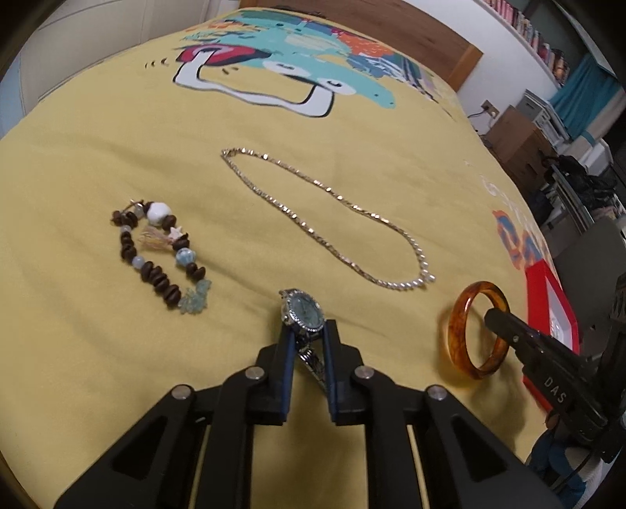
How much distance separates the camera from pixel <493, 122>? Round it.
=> I'd say 1.22 m.
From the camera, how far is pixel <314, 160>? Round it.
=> 0.19 m from the camera.
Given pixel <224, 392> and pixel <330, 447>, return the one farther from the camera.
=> It's pixel <330, 447>.
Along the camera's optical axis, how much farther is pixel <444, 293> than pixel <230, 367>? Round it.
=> Pixel <444, 293> sits 0.06 m further back.
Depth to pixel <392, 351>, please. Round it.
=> Close to 0.14 m.
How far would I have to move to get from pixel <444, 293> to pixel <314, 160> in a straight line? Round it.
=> approx 0.15 m
